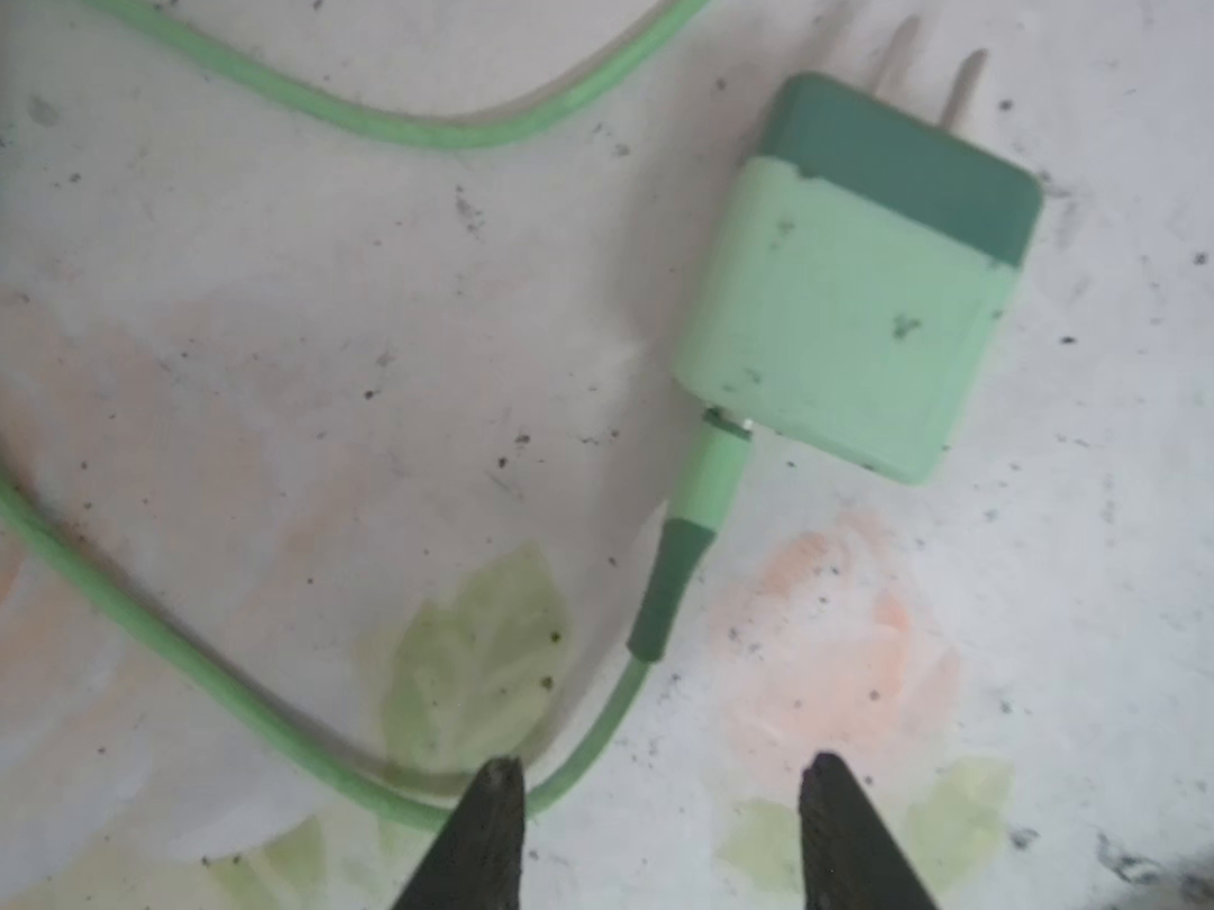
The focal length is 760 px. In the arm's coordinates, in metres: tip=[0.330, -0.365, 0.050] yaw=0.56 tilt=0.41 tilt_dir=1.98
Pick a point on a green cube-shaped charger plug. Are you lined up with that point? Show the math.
Green cube-shaped charger plug: at (875, 223)
Going straight down, the gripper lands at: (656, 673)
Error right in the image ≈ 0.030 m
Error up in the image ≈ 0.069 m
Image right, in the arm's axes = (cos(yaw), sin(yaw)) = (cos(0.56), sin(0.56)) = (0.847, 0.531)
Image up, in the arm's axes = (-sin(yaw), cos(yaw)) = (-0.531, 0.847)
Move = error right * image right + error up * image up = 0.030 * (0.847, 0.531) + 0.069 * (-0.531, 0.847) = (-0.011, 0.074) m
New position = tip + move = (0.330, -0.365) + (-0.011, 0.074) = (0.319, -0.291) m
Distance to move = sqrt((-0.011)^2 + 0.074^2) = 0.075 m
Lined up (within 0.02 m)? 0.075 >= 0.02, so no
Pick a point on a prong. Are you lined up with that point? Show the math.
Prong: at (973, 64)
Going straight down, the gripper lands at: (656, 673)
Error right in the image ≈ 0.055 m
Error up in the image ≈ 0.098 m
Image right, in the arm's axes = (cos(yaw), sin(yaw)) = (cos(0.56), sin(0.56)) = (0.847, 0.531)
Image up, in the arm's axes = (-sin(yaw), cos(yaw)) = (-0.531, 0.847)
Move = error right * image right + error up * image up = 0.055 * (0.847, 0.531) + 0.098 * (-0.531, 0.847) = (-0.005, 0.112) m
New position = tip + move = (0.330, -0.365) + (-0.005, 0.112) = (0.325, -0.253) m
Distance to move = sqrt((-0.005)^2 + 0.112^2) = 0.112 m
Lined up (within 0.02 m)? 0.112 >= 0.02, so no
